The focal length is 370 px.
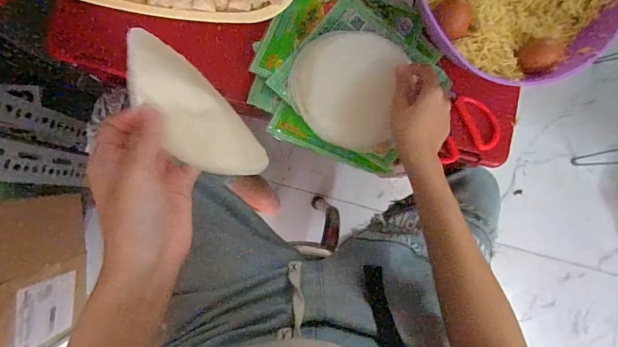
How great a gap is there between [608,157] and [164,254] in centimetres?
121.0

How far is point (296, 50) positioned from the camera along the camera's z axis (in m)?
0.49

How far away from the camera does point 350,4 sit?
499 mm

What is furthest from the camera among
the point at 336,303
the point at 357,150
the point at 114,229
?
the point at 357,150

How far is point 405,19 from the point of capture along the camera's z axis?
19.64 inches

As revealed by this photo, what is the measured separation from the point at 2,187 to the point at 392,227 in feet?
1.74

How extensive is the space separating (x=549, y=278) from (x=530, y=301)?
8.6 cm

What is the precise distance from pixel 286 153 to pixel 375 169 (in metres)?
0.55

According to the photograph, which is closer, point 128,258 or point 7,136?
point 128,258

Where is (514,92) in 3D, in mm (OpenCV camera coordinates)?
(289, -114, 510)

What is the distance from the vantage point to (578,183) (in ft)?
3.39

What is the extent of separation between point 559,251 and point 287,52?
1049 mm

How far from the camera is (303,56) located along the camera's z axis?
0.48 metres

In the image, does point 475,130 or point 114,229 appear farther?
point 475,130

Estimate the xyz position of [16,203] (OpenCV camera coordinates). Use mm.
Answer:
(-408, 41, 537)

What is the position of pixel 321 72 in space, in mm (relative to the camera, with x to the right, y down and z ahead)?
(17, -131, 478)

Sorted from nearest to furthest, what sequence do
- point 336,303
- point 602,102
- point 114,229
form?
point 114,229, point 336,303, point 602,102

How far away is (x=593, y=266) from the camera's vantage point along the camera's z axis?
1037 mm

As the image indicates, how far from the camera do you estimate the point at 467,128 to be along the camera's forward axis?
0.51 m

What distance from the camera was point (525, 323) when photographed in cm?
106.0

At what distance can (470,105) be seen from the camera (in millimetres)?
509

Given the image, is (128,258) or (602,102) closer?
(128,258)

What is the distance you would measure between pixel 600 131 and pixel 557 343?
0.61m
